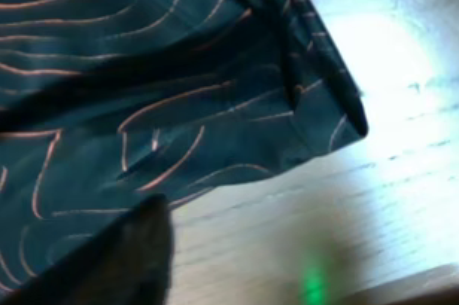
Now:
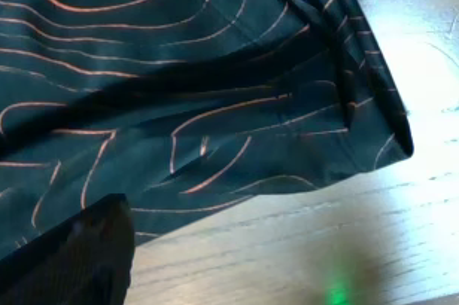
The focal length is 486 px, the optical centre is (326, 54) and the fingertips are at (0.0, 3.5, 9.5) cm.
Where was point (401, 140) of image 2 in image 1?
[354, 121]
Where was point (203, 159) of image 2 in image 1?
[156, 154]
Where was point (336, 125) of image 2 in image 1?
[281, 109]
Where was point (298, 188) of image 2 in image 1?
[256, 176]
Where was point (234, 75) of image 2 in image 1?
[178, 65]
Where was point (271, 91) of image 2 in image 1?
[215, 79]
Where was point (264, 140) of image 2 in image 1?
[217, 130]
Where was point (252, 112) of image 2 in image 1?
[195, 101]
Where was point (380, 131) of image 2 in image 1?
[332, 113]
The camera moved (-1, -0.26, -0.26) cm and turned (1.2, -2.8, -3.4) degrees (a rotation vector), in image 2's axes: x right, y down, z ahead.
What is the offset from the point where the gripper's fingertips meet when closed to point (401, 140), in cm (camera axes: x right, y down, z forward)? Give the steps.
Same point in image 1: (354, 121)
Lens distortion: small
With the camera's turn undone = (354, 121) rotated by (-1.2, 2.8, 3.4) degrees = (374, 134)
Disparity in x = 374 - 401 = -27 px
Pixels from centre = 374 - 326 = 48 px
Depth = (focal length × move right - pixels from centre × move ahead) / disparity = (486 × (-1) - 48 × (-0.26)) / (-27) = (-486 - (-12.48)) / (-27) = -473.52 / (-27) = 17.5 cm
Right of the camera = (x - centre x) × depth / focal length = (401 - 326) × 17.5 / 486 = 2.7 cm
Down from the camera = (y - centre y) × depth / focal length = (140 - 54) × 17.5 / 486 = 3.1 cm
From the fingertips = (right, down, depth) - fingertips = (2.7, 3.1, 17.5) - (0.0, 3.5, 9.5) = (2.7, -0.4, 8.0) cm
Between the fingers? no
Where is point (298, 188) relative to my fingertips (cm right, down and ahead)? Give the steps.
Same point in image 1: (256, 176)
Lens distortion: small
With the camera's turn undone = (256, 176) rotated by (-1.2, 2.8, 3.4) degrees = (272, 182)
Disparity in x = 272 - 298 = -26 px
Pixels from centre = 272 - 326 = -54 px
Depth = (focal length × move right - pixels from centre × move ahead) / disparity = (486 × (-1) - (-54) × (-0.26)) / (-26) = (-486 - 14.04) / (-26) = -500.04 / (-26) = 19.2 cm
Right of the camera = (x - centre x) × depth / focal length = (298 - 326) × 19.2 / 486 = -1.1 cm
Down from the camera = (y - centre y) × depth / focal length = (188 - 54) × 19.2 / 486 = 5.3 cm
From the fingertips = (right, down, depth) - fingertips = (-1.1, 5.3, 19.2) - (0.0, 3.5, 9.5) = (-1.1, 1.8, 9.7) cm
Between the fingers? no
